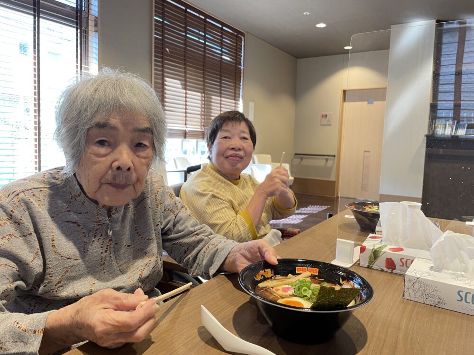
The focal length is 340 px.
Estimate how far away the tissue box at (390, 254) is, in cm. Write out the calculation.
Edges: (360, 245), (430, 260)
True size: about 22.4 cm
Size in pixels = sqrt((430 - 360)^2 + (260 - 245)^2) = 72 px
Distance from the camera = focal length * true size / size in pixels = 340 * 22.4 / 72 = 105.8 cm
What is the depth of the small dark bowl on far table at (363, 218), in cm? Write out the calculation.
Edges: (345, 205), (379, 205)
True size: about 13.9 cm
Size in pixels = 379 - 345 = 34 px
Distance from the camera = focal length * true size / size in pixels = 340 * 13.9 / 34 = 139.0 cm
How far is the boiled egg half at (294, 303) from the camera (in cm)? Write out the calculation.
Edges: (278, 300), (311, 306)
True size: about 7.1 cm
Size in pixels = sqrt((311 - 278)^2 + (306 - 300)^2) = 34 px
Distance from the camera = focal length * true size / size in pixels = 340 * 7.1 / 34 = 71.0 cm
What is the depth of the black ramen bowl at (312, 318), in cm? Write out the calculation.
Edges: (242, 289), (373, 289)
True size: about 24.6 cm
Size in pixels = 373 - 242 = 131 px
Distance from the camera = focal length * true size / size in pixels = 340 * 24.6 / 131 = 63.8 cm
